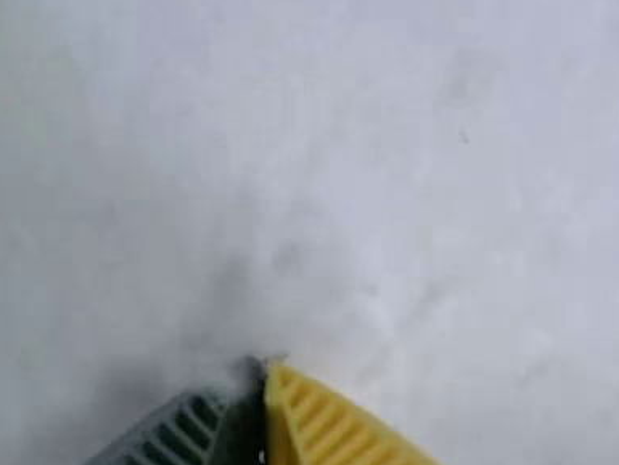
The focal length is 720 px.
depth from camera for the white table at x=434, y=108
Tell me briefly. The depth is 4.9 inches.
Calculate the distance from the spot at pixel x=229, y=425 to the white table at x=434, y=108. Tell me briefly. ~2.5 inches
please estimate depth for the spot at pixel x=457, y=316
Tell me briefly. Roughly 5.0 inches.
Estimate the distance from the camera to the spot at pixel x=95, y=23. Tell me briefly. I'd say 4.8 inches.
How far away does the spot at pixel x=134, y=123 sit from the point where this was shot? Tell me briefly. Depth: 4.8 inches.
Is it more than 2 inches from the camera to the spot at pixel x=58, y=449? yes
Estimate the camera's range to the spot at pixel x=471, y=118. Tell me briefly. That's 4.9 inches.
